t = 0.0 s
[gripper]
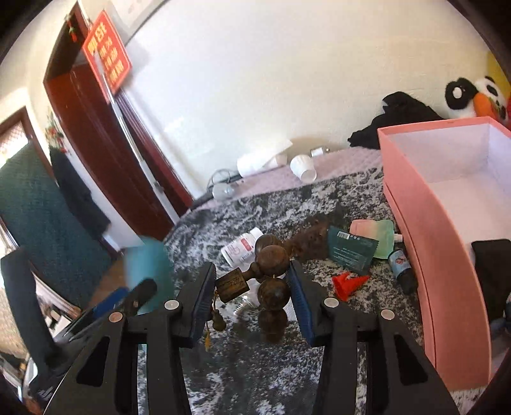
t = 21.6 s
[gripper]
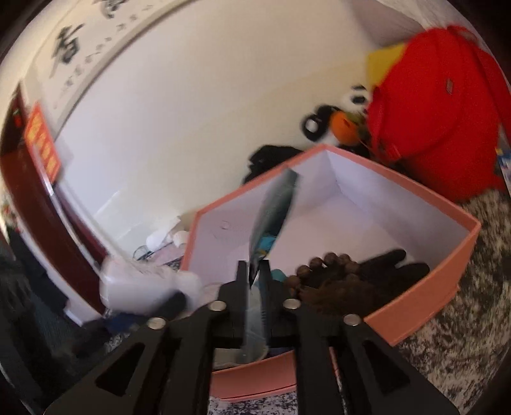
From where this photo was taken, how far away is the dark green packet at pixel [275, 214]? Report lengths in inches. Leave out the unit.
4.1
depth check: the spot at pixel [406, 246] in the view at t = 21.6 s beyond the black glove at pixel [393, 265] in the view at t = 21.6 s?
yes
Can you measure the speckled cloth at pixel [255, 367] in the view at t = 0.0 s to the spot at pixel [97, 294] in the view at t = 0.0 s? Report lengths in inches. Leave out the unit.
91.1
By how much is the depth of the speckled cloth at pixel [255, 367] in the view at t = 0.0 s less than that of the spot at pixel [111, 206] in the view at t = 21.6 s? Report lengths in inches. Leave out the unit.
22.0
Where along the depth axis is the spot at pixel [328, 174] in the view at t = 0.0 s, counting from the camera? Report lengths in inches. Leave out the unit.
16.8
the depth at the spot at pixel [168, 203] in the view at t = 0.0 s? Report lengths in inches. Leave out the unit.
35.3
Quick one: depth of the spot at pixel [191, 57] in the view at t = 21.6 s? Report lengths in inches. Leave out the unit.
18.4
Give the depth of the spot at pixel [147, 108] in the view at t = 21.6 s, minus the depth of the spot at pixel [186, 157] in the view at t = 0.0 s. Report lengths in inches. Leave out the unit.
-10.3
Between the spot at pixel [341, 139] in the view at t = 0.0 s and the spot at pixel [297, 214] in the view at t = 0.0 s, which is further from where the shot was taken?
spot at pixel [341, 139] in the view at t = 0.0 s
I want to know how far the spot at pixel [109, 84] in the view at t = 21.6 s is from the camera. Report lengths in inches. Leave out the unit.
18.9
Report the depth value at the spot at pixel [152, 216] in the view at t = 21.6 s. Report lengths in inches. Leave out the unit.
30.4
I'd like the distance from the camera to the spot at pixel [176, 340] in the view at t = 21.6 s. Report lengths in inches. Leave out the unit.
2.4
